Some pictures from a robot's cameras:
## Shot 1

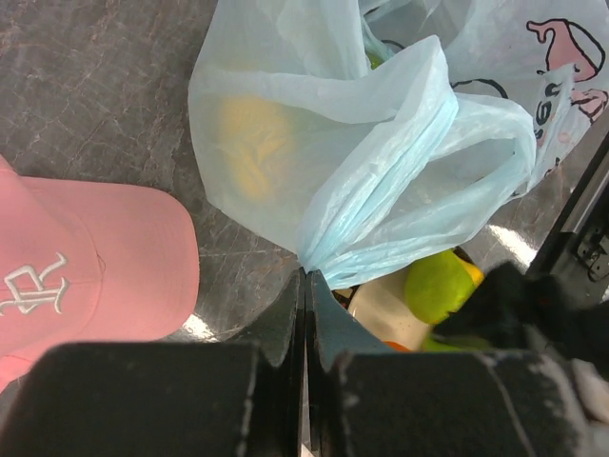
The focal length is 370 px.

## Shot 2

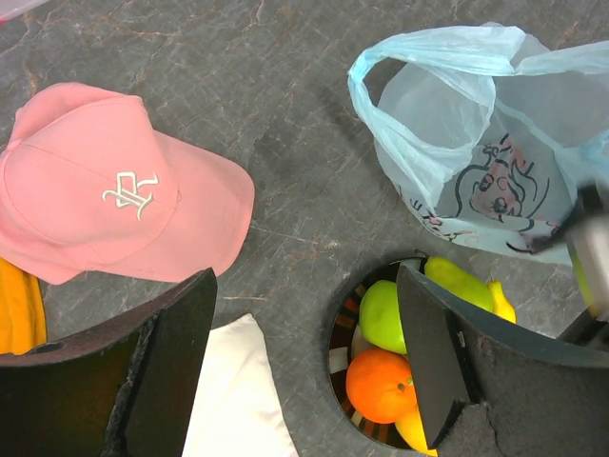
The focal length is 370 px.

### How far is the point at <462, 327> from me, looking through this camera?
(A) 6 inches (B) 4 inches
(B) 4 inches

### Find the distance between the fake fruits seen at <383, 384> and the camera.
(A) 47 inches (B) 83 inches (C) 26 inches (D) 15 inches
(D) 15 inches

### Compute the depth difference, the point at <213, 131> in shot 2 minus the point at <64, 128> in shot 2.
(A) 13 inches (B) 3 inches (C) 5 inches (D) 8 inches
(C) 5 inches

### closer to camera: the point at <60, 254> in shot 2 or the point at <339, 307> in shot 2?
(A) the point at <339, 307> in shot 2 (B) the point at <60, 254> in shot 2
(B) the point at <60, 254> in shot 2

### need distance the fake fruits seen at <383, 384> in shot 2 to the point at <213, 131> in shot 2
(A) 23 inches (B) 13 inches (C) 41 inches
(B) 13 inches

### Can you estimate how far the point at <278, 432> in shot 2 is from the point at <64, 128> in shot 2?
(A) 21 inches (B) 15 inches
(B) 15 inches

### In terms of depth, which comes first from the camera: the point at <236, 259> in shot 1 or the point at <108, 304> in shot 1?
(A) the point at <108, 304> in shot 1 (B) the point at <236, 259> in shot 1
(A) the point at <108, 304> in shot 1

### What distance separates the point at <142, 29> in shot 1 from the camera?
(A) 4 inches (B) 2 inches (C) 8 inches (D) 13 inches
(D) 13 inches

